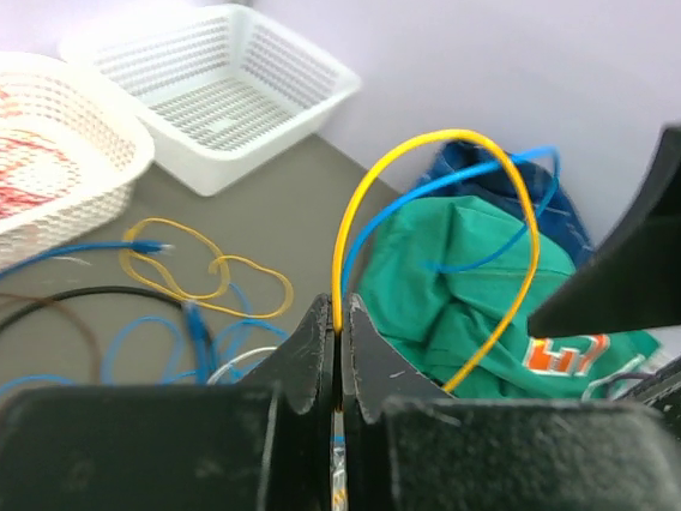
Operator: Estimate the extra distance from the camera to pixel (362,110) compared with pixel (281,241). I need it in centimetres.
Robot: About 16.7 centimetres
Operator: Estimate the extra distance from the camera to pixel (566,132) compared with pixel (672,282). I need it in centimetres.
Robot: About 38.4 centimetres
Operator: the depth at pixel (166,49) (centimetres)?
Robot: About 66.6 centimetres
